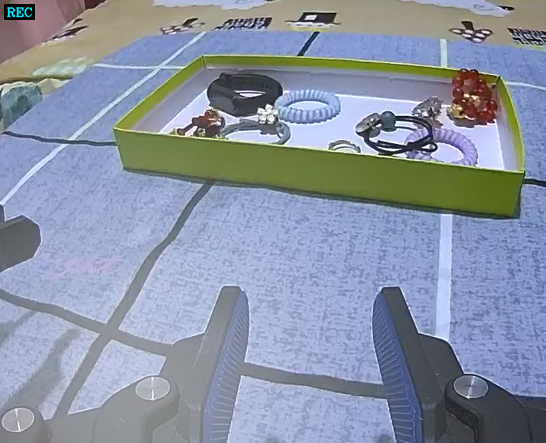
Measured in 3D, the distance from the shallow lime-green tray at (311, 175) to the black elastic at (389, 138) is 8.8 cm.
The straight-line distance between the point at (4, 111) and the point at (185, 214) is 65.2 cm.
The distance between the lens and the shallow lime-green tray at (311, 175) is 27.8 cm.
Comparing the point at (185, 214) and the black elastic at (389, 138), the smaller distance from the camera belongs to the point at (185, 214).
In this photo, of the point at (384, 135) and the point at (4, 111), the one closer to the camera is the point at (384, 135).
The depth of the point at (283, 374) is 19.2 cm.
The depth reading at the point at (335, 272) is 23.7 cm.
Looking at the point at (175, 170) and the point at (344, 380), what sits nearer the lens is the point at (344, 380).
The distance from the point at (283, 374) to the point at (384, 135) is 20.8 cm.
